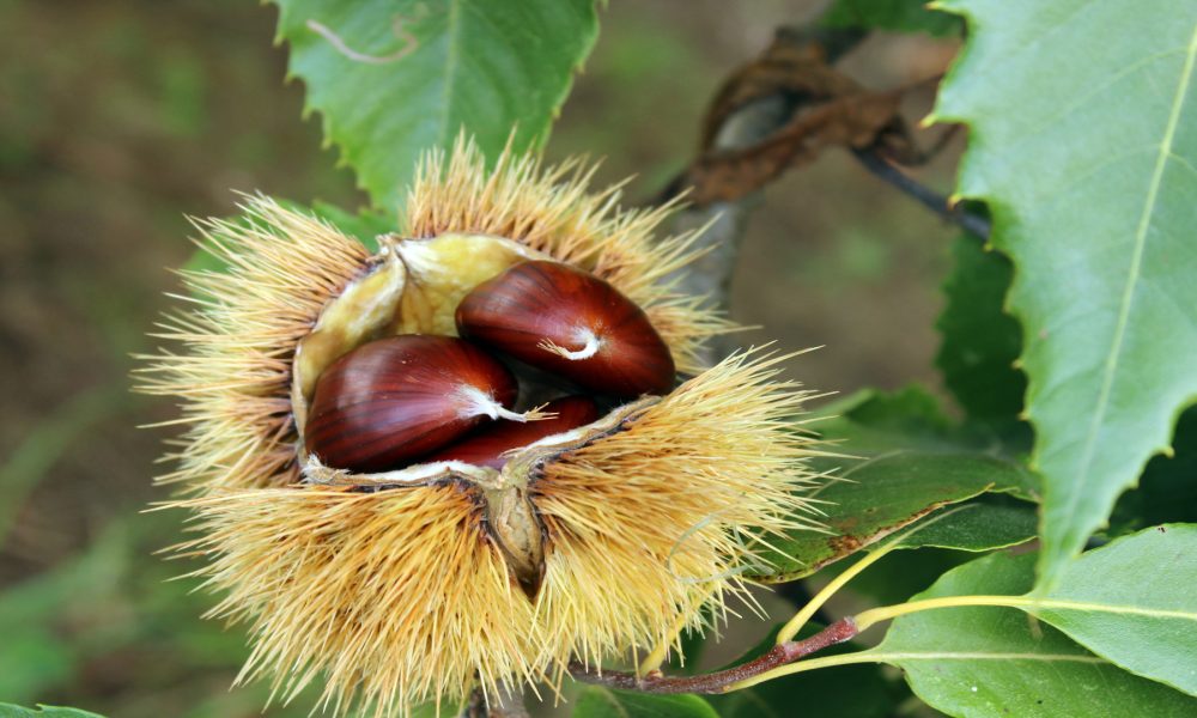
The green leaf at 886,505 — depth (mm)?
203
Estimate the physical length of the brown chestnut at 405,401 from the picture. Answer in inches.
1.1
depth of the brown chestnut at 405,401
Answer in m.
0.198
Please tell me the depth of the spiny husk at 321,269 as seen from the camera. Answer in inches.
8.7
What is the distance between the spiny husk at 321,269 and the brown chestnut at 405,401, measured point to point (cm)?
3.2
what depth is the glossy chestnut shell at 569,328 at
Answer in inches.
7.9
